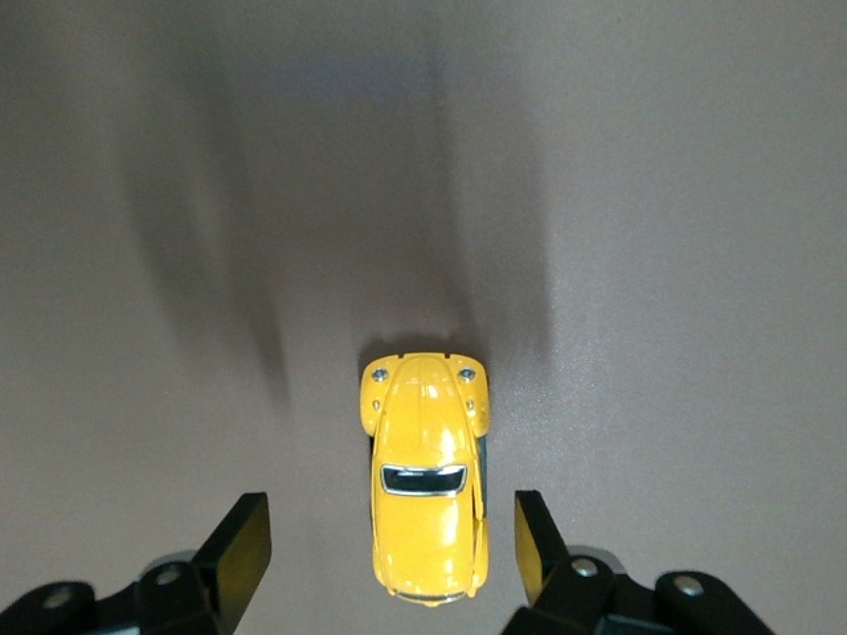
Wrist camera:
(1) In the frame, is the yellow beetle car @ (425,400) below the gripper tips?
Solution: No.
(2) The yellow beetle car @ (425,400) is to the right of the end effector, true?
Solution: Yes.
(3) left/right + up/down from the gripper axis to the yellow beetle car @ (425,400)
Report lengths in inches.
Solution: right: 0.4, then up: 1.2
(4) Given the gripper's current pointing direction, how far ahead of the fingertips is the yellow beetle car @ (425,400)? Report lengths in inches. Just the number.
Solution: 0.4
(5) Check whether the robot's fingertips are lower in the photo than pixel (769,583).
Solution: No.
